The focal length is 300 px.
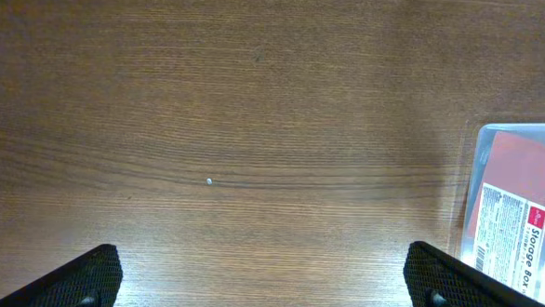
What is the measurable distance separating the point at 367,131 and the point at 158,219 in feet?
0.676

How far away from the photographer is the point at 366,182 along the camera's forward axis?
0.276 m

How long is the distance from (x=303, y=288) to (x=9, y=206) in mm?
286

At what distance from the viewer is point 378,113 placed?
0.266 m

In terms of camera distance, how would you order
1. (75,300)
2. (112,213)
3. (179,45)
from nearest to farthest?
(75,300) < (179,45) < (112,213)

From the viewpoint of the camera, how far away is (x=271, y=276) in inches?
11.36

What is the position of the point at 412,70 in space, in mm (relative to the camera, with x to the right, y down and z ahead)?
(120, -72, 261)

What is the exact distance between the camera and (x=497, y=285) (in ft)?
0.220

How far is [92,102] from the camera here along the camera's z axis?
260 mm

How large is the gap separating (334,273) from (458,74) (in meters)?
0.211

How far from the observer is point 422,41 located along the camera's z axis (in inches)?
10.12

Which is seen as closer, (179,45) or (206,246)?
(179,45)

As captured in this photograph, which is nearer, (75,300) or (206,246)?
(75,300)

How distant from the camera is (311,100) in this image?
0.263 metres

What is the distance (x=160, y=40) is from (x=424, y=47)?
0.737ft

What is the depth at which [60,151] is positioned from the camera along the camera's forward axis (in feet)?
0.871

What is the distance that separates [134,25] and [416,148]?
0.875ft

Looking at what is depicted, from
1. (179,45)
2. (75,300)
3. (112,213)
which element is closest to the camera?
(75,300)

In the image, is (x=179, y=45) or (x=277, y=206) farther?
(x=277, y=206)

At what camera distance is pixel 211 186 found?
27.3 cm

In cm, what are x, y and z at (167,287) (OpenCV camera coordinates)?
(-10.1, 13.0, 28.8)

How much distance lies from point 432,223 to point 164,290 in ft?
0.861

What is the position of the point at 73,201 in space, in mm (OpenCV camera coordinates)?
(-184, 44, 273)
